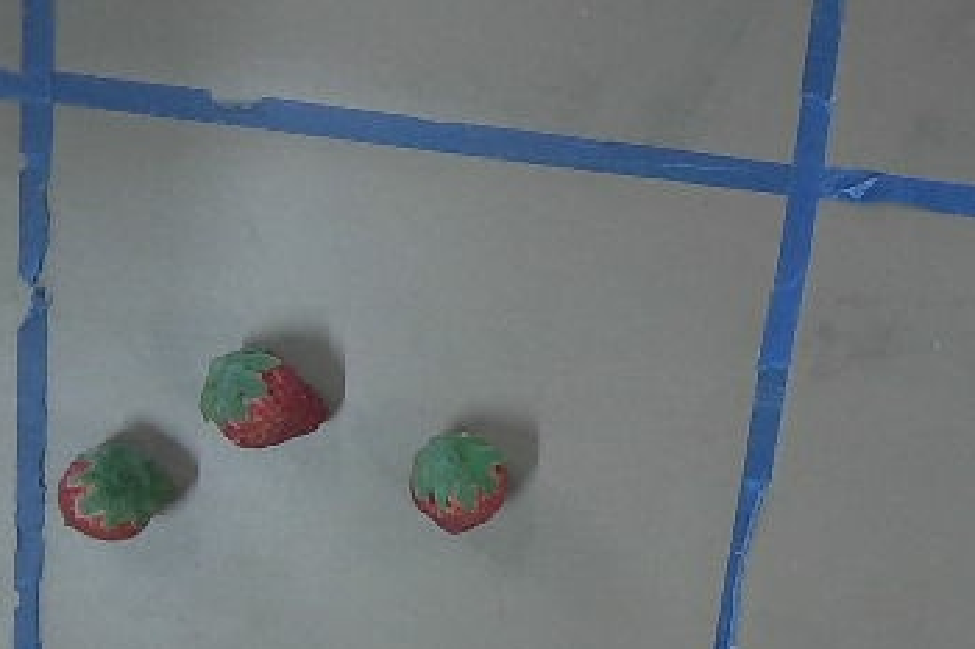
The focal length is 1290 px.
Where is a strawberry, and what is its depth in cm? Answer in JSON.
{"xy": [260, 405], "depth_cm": 39.8}
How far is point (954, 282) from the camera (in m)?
0.42
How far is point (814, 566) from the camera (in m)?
0.44
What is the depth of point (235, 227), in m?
0.41
